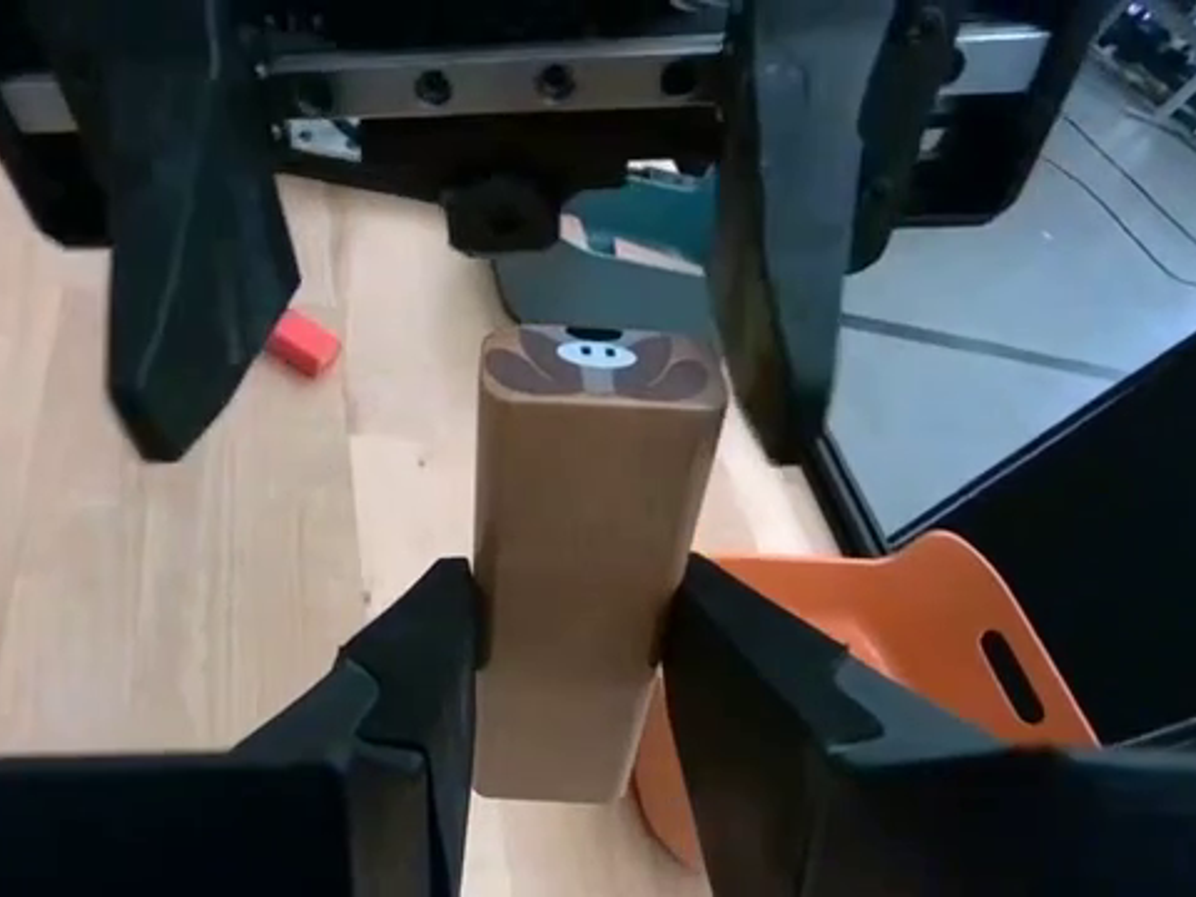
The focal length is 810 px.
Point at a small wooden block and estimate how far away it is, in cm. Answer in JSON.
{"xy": [606, 399], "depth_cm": 8.3}
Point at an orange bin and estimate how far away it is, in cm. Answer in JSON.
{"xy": [920, 611], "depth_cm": 42.2}
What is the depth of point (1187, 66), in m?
4.665
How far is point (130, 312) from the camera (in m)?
0.087
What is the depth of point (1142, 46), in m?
4.909
